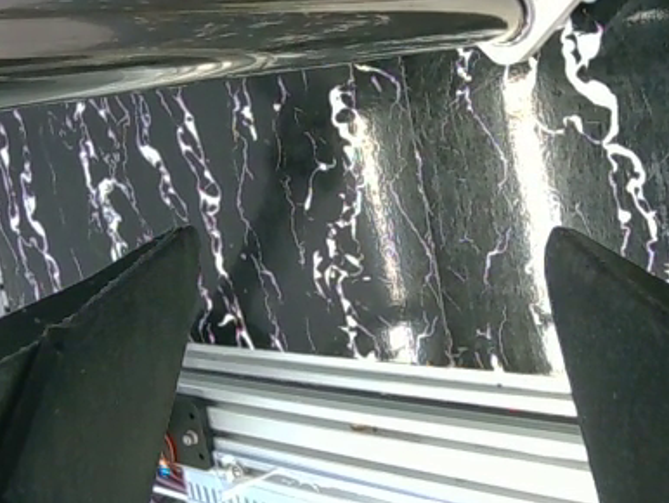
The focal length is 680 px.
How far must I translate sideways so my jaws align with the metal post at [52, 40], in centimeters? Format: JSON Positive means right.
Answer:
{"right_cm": -6.3}
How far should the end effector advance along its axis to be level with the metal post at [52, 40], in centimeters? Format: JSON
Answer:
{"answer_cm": 2.3}
